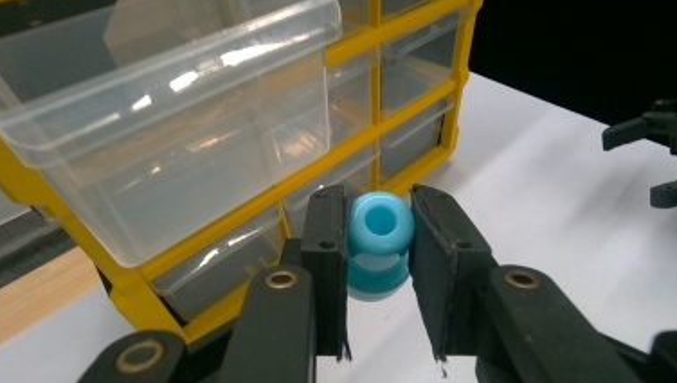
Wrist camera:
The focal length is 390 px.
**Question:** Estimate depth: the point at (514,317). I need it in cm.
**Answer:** Depth: 6cm.

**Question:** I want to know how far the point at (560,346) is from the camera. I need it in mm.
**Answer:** 54mm, roughly.

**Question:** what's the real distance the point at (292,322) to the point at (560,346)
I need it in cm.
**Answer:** Close to 4cm.

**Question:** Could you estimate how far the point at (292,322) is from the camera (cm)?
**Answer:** About 6cm from the camera.

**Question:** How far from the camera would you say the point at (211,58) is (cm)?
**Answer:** About 13cm from the camera.

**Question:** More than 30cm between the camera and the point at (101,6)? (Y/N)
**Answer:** N.

